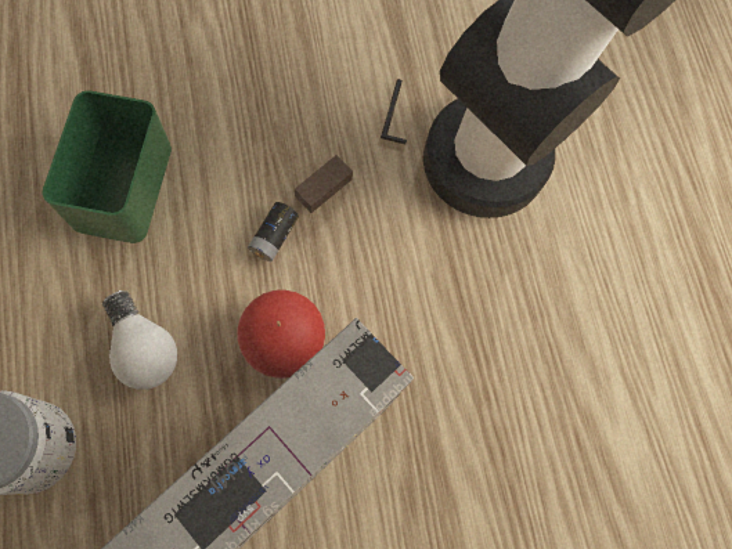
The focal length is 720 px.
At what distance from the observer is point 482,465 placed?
2.041 ft

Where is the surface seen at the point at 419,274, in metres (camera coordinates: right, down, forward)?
(0.049, 0.000, 0.666)

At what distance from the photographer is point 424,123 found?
2.327ft

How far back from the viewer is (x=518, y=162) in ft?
2.06

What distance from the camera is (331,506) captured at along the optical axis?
0.60 metres

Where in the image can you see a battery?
(273, 231)

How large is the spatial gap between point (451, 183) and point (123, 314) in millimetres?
312

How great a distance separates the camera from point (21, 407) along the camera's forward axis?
1.691 feet

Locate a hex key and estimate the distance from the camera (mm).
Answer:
(390, 115), 704 mm

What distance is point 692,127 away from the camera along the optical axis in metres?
0.72

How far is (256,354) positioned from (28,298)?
23.2 cm

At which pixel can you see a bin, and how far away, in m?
[108,166], 0.673 m

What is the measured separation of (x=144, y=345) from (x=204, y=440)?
10.1cm

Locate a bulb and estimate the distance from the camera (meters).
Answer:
(137,345), 0.575 meters

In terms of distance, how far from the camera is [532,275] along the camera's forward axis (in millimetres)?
672

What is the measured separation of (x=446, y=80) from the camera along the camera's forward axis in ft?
1.85

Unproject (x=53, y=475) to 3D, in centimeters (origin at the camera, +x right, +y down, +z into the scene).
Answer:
(-25.3, 16.2, 56.5)
